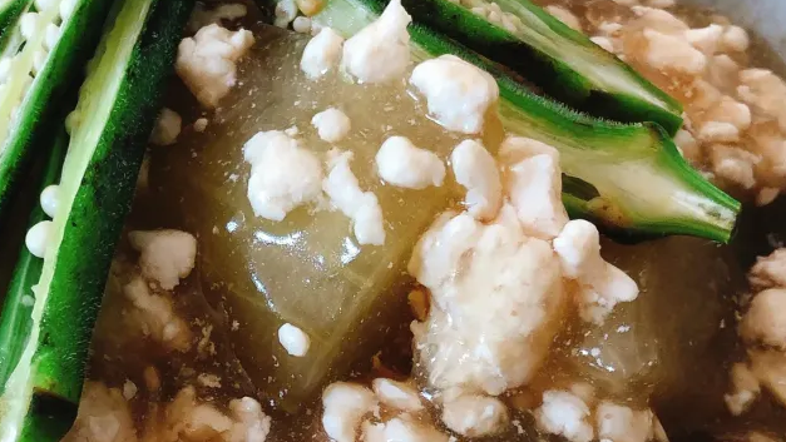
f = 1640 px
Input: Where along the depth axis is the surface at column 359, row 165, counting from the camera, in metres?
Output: 0.160 m.
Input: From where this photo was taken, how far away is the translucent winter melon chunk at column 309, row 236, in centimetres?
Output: 16.0 cm.
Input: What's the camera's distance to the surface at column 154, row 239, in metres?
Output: 0.165 m.
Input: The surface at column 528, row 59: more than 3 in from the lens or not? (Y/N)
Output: Y.
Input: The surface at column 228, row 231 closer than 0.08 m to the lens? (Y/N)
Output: N.
